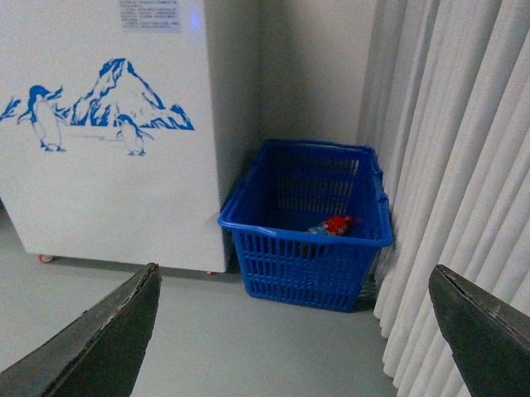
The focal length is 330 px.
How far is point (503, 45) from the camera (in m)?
0.342
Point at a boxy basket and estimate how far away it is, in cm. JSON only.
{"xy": [306, 264], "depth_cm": 74.5}
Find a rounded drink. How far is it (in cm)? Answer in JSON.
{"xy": [336, 224], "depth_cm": 93.0}
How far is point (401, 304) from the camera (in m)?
0.604
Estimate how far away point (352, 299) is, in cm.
78.1
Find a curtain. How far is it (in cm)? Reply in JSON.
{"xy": [464, 165], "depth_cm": 41.6}
